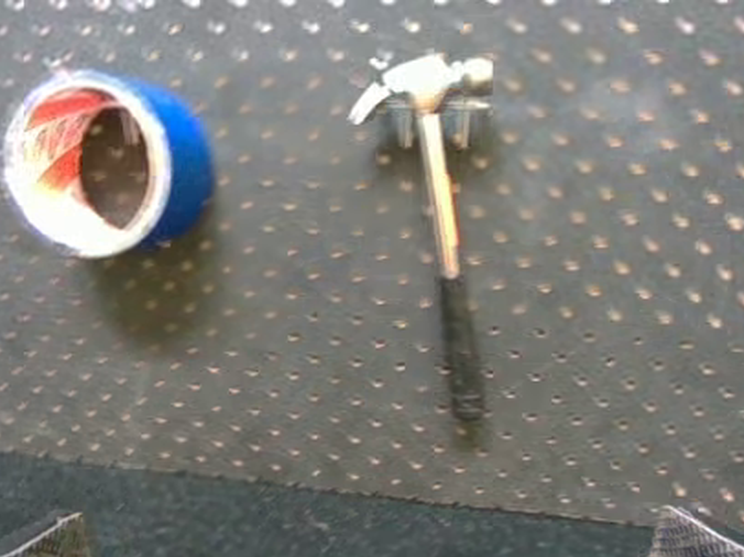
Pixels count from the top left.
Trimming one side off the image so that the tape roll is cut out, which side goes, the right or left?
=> Left
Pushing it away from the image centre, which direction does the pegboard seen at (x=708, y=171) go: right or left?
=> Right
